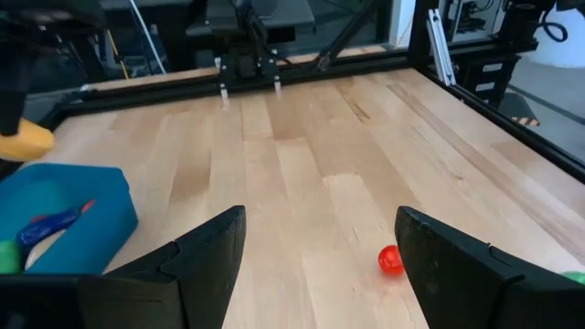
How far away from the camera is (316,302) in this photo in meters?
0.245

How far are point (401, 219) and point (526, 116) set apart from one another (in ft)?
8.164

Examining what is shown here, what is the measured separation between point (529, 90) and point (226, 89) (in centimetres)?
269.9

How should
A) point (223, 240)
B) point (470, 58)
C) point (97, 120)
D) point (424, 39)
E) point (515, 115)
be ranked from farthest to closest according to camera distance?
point (515, 115) → point (470, 58) → point (424, 39) → point (97, 120) → point (223, 240)

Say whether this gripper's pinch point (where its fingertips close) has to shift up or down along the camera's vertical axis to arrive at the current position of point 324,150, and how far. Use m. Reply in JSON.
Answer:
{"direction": "up", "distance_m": 0.043}

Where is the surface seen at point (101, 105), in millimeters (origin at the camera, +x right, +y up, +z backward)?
(-382, 122, -577)

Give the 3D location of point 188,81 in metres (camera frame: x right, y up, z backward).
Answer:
(-0.227, 0.182, -0.628)

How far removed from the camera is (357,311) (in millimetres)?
236

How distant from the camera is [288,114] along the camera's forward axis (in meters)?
0.511

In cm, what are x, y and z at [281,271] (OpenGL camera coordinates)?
(-1.3, -9.5, -27.0)

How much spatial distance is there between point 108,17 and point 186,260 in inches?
38.55

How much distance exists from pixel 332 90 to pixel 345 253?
37.7 cm

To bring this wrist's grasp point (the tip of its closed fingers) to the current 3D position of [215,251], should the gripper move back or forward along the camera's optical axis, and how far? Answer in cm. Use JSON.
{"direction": "back", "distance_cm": 3.5}

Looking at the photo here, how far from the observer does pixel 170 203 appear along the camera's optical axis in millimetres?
355

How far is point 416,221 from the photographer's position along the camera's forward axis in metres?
0.089

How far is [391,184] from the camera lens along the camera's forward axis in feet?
1.158

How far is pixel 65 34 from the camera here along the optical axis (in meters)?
0.231

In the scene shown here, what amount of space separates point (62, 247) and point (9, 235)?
12.6 cm

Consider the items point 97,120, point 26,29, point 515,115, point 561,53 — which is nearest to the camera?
point 26,29

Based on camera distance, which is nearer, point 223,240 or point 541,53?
point 223,240

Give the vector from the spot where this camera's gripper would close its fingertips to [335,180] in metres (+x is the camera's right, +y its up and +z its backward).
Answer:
(0.040, 0.003, -0.255)

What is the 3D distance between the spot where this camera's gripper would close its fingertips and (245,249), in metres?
0.203

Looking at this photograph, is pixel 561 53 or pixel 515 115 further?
pixel 561 53

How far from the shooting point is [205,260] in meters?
0.069

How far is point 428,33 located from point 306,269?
54.6cm

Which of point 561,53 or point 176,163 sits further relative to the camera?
point 561,53

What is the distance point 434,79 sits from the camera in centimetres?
58.2
